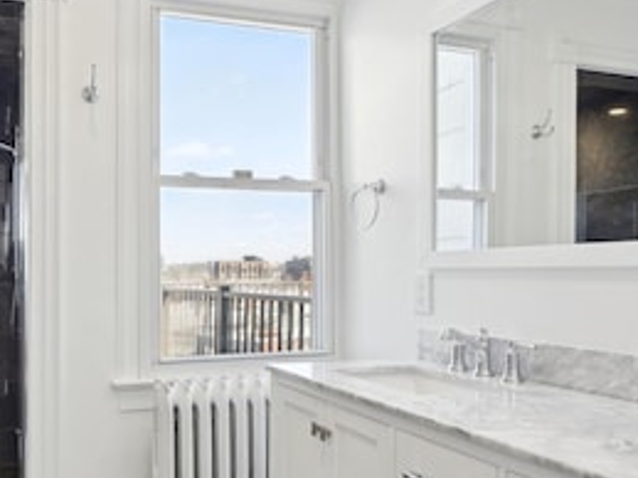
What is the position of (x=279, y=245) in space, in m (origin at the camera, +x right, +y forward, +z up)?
(-0.20, 2.75, -0.03)

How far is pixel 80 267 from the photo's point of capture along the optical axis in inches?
89.1

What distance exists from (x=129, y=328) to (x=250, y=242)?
25.6 inches

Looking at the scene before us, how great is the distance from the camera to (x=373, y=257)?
2.58 m

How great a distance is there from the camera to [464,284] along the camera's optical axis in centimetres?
215

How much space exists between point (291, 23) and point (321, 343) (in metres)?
1.39

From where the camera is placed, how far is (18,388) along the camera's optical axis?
2276mm

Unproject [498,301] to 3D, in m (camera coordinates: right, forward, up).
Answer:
(0.50, 2.03, -0.20)

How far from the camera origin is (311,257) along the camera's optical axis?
2815mm

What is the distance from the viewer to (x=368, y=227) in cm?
261

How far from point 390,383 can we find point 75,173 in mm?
1360

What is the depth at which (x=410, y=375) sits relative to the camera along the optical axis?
2.13 m

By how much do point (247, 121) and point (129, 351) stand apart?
1.09m

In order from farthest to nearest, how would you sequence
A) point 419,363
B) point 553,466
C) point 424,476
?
1. point 419,363
2. point 424,476
3. point 553,466

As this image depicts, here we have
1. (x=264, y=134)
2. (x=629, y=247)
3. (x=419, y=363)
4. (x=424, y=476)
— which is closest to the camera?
(x=424, y=476)

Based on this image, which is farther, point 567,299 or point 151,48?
point 151,48

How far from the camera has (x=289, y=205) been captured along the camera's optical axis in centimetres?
277

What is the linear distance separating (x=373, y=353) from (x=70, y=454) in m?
1.24

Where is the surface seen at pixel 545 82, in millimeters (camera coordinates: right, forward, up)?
(591, 1959, 425)

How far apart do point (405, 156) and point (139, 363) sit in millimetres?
1271

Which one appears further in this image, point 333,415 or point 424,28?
point 424,28

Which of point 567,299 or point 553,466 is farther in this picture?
point 567,299

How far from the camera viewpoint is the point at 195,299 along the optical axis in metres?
2.55
